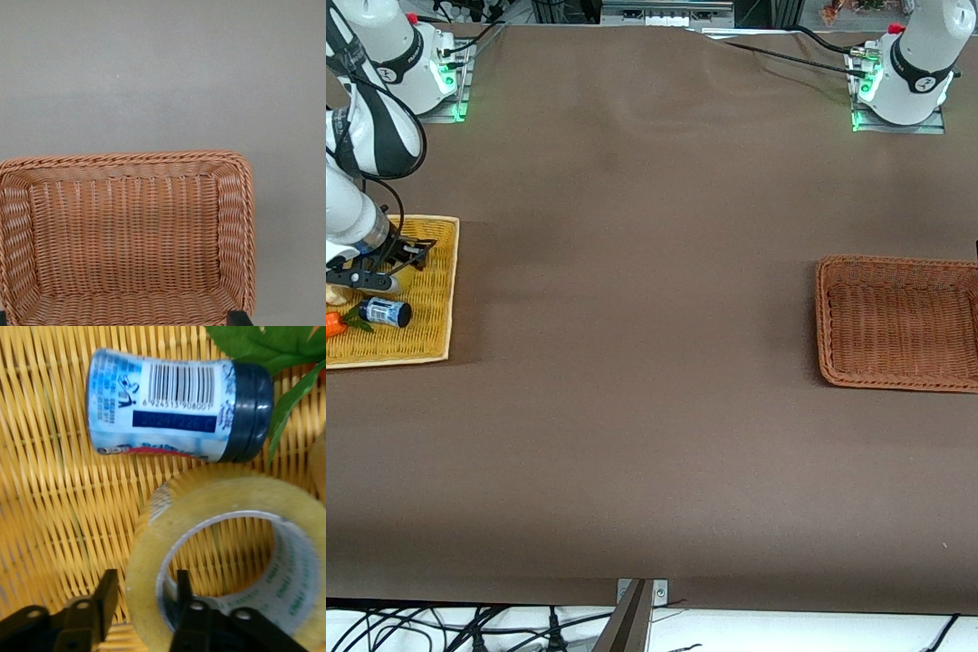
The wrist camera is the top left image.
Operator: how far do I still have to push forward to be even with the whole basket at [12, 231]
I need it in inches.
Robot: approx. 13.4 in
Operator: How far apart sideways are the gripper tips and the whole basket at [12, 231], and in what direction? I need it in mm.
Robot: left by 165 mm
